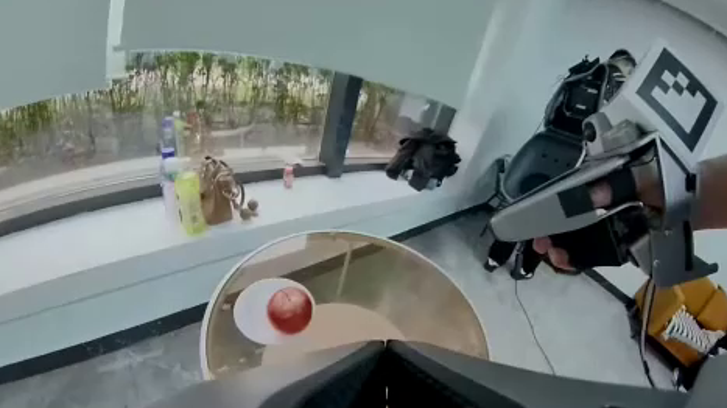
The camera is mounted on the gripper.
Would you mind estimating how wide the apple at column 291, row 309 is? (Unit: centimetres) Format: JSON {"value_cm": 7.5}
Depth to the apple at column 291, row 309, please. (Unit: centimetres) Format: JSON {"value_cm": 37.4}
